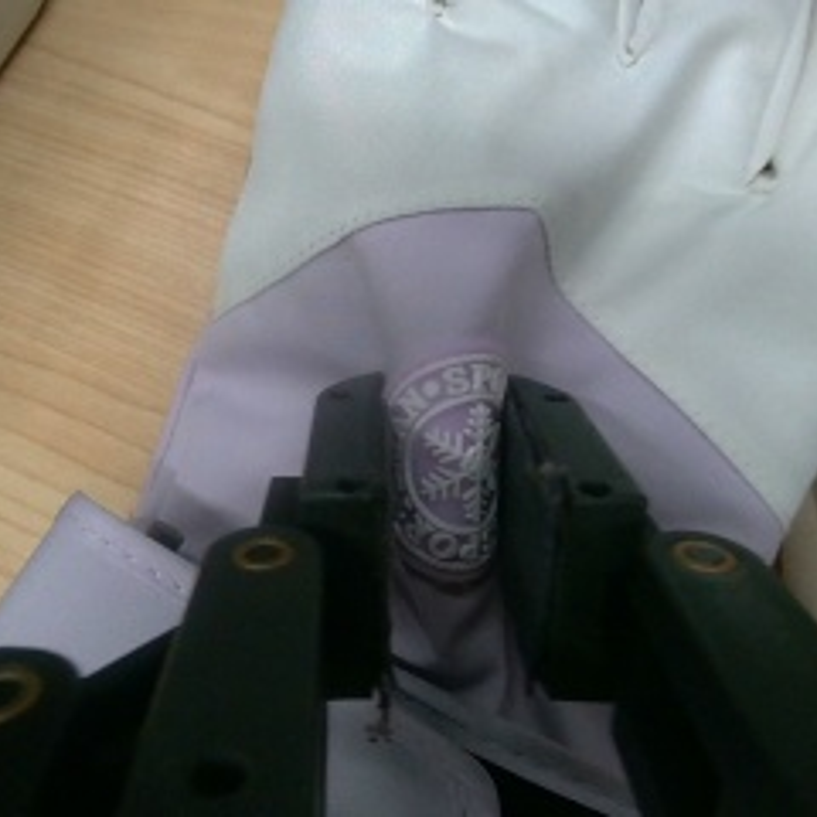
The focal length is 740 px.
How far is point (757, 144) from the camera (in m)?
0.104
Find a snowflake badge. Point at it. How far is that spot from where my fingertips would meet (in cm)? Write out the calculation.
Where the fingertips would meet: pixel (424, 451), depth ≈ 11.2 cm
Snowflake badge: pixel (444, 403), depth ≈ 9.7 cm
Ahead = object depth - fingertip depth = 9.7 - 11.2 = -1.5 cm
Right of the fingertips ≈ 0.1 cm
Down from the fingertips ≈ -0.7 cm
Distance = sqrt(ahead^2 + right^2 + down^2) = sqrt((-1.5)^2 + 0.1^2 + (-0.7)^2) = 1.7 cm
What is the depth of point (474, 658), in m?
0.094
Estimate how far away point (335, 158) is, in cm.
10.4
